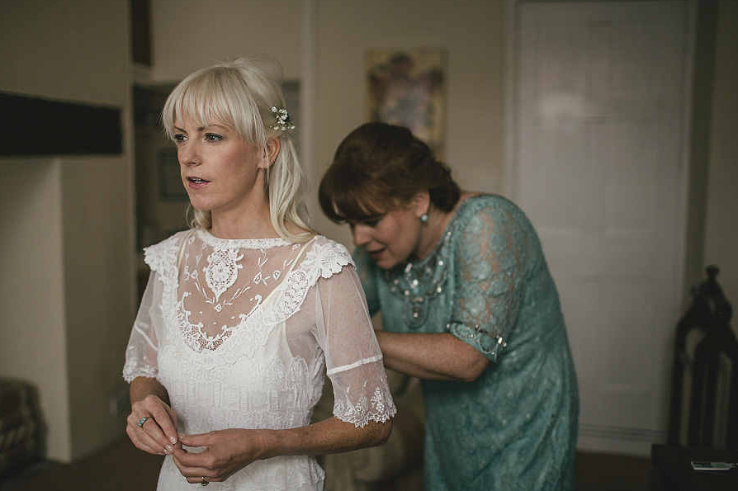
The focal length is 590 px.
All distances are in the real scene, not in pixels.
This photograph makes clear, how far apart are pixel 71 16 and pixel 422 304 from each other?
8.01 ft

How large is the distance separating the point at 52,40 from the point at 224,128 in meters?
2.14

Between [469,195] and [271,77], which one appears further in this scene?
[469,195]

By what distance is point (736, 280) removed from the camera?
312 cm

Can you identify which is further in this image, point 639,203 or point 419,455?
point 639,203

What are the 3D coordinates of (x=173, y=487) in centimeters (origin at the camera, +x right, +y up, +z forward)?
(-42, -52, 128)

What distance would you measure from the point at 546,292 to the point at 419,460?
4.71ft

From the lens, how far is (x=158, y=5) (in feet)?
13.1

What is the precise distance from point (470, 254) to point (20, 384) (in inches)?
101

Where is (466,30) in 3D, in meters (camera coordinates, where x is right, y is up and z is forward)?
(0.60, 1.33, 3.62)

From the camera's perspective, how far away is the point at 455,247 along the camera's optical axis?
1497 mm

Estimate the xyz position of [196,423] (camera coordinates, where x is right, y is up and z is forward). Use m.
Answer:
(-0.36, -0.37, 1.23)

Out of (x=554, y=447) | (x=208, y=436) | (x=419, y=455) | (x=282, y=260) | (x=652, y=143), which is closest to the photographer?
(x=208, y=436)

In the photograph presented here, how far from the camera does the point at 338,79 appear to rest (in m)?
3.81

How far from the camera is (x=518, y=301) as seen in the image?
1.45 m

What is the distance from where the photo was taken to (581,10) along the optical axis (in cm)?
342

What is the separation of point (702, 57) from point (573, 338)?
5.81 feet

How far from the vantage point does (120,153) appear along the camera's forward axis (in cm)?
334

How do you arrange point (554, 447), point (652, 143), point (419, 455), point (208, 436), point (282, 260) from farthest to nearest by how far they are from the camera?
point (652, 143) → point (419, 455) → point (554, 447) → point (282, 260) → point (208, 436)

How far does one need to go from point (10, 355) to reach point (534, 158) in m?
3.09

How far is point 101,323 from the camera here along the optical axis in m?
3.22

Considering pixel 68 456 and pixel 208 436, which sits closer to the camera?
pixel 208 436

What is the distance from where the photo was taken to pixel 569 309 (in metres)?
3.58
